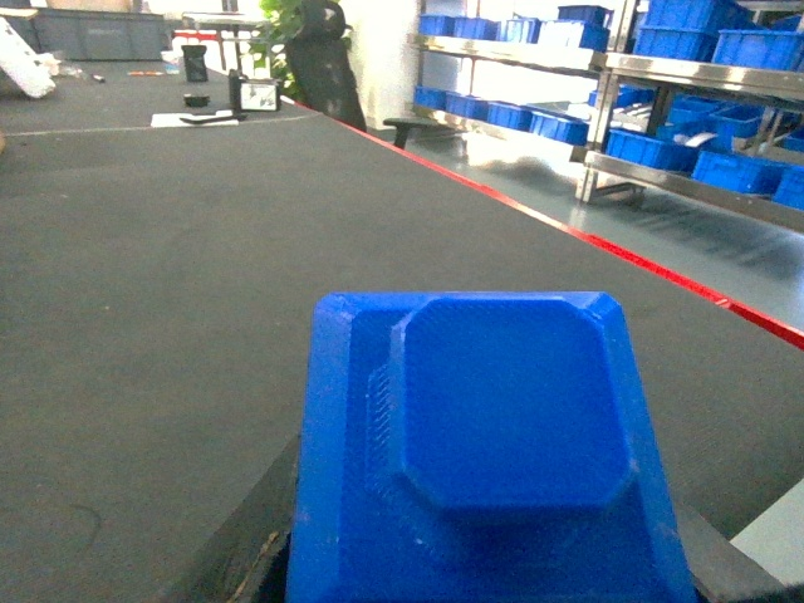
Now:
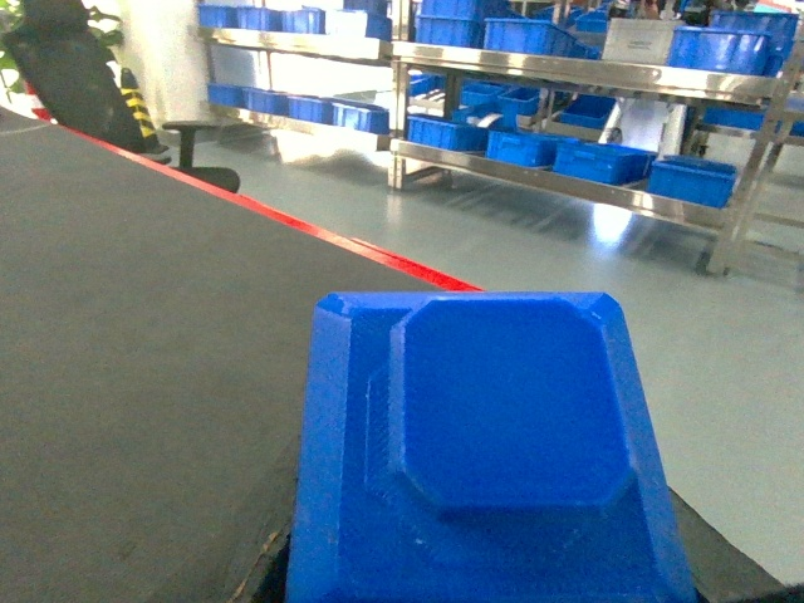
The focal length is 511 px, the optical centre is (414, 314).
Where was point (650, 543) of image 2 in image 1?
on the gripper
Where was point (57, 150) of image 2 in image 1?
[326, 135]
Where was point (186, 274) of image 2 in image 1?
[447, 244]
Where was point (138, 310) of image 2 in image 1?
[417, 267]
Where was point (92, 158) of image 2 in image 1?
[353, 144]
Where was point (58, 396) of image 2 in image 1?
hidden
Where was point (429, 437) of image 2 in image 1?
on the gripper
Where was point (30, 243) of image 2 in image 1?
[324, 205]
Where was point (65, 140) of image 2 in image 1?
[330, 127]
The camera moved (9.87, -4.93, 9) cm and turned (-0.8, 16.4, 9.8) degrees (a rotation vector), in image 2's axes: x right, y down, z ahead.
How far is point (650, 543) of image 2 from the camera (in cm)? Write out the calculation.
In image 1: it moves with the camera, so can't triangulate
Estimated depth ~ 6.2 cm
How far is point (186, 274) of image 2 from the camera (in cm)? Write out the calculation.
In image 1: (447, 244)
Lens distortion: small
Corrected for the turn = (447, 244) rotated by (0.8, -16.4, -9.8) degrees = (286, 243)
Parallax in x = 286 - 186 = 100 px
Pixels from centre = 286 - 414 = -128 px
Depth = (focal length * move right - pixels from centre * move ahead) / parallax = (511 * 9.87 - (-128) * 9) / 100 = (5043.57 - (-1152)) / 100 = 6195.57 / 100 = 62.0 cm
